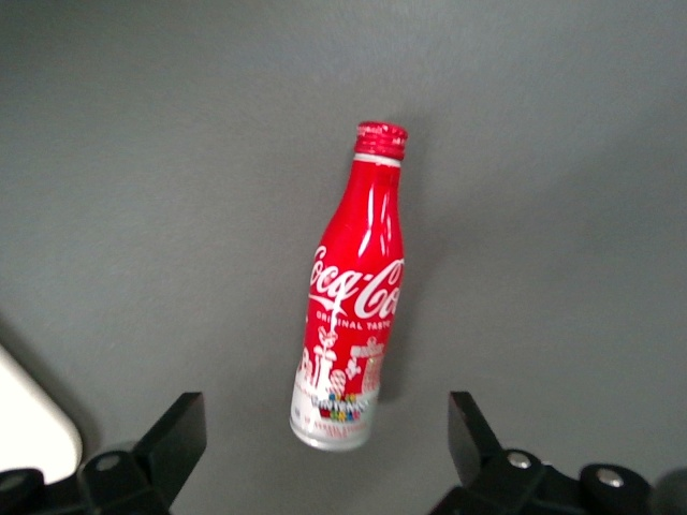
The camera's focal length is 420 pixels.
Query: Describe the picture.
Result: A red and white Coca-Cola bottle lies on a plain grey surface, with two black gripper fingers at the bottom and part of a white object at the lower left.
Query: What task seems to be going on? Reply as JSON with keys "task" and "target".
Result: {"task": "possibly approaching an object to pick it up", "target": "red and white bottle"}
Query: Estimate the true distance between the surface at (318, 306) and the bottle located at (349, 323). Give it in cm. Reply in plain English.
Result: Roughly 1.9 cm in a straight line.
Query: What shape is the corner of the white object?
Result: The corner of the white object is rounded.
